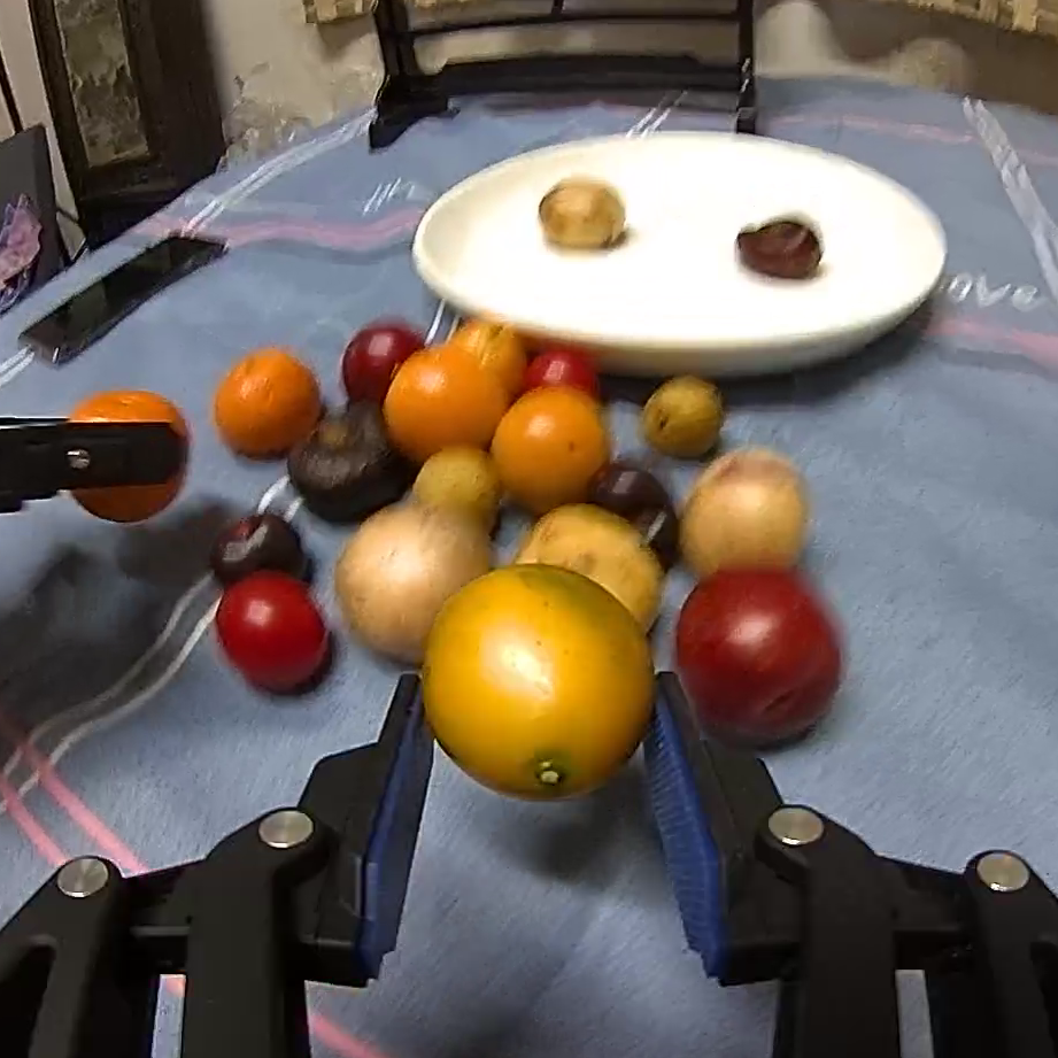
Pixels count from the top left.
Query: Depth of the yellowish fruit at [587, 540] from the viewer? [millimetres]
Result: Approximately 169 millimetres.
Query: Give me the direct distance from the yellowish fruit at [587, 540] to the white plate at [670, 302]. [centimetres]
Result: Approximately 17.4 centimetres.
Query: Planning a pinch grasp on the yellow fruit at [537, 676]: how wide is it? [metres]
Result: Approximately 0.036 metres.
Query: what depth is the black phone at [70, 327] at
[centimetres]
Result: Approximately 38.3 centimetres.
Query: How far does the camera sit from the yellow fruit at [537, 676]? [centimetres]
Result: Approximately 10.1 centimetres.
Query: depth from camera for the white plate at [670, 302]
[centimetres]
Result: Approximately 30.4 centimetres.
